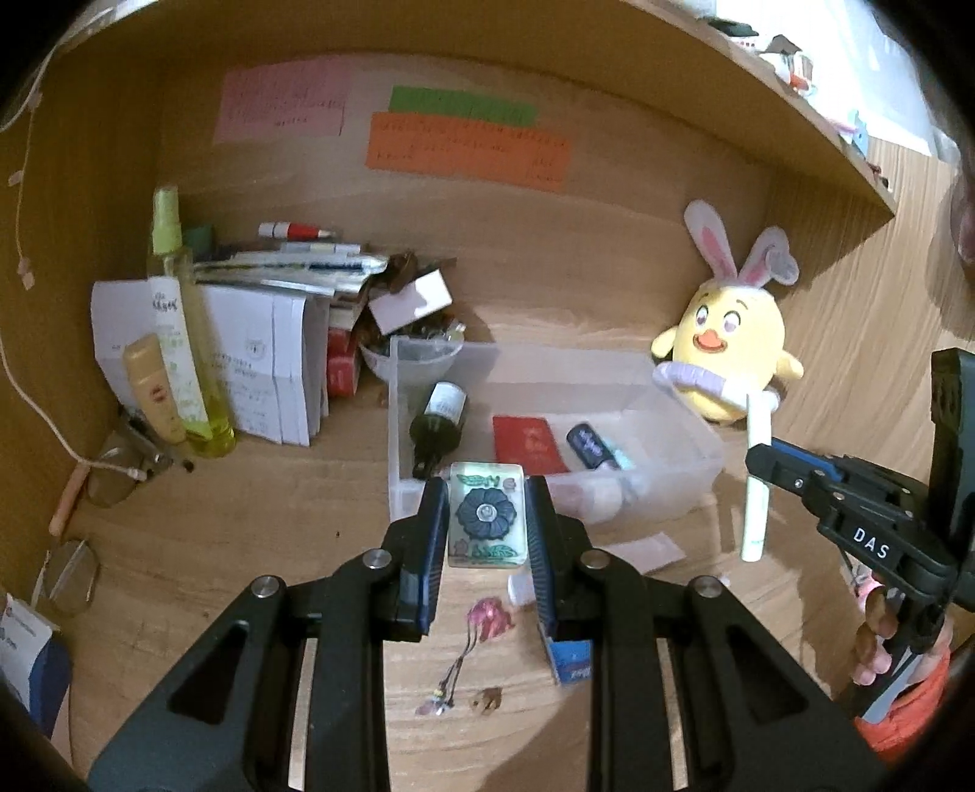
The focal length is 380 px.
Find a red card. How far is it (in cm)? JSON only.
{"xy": [529, 443], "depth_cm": 33.0}
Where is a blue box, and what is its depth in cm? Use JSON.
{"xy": [570, 661], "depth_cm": 17.5}
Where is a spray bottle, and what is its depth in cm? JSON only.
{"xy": [180, 342], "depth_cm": 19.8}
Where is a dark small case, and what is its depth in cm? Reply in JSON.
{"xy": [590, 448], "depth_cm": 31.2}
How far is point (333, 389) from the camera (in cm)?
33.1
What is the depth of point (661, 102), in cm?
26.4
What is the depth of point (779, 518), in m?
0.294
